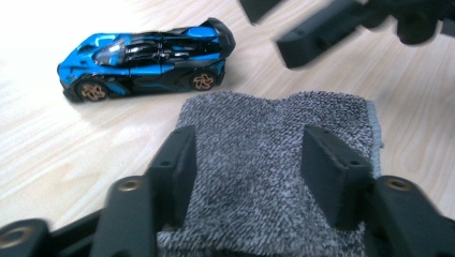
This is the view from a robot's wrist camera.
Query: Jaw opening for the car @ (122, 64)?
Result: Roughly 51 mm
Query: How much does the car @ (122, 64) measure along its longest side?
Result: Roughly 143 mm
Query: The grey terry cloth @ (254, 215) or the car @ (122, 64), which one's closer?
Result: The grey terry cloth
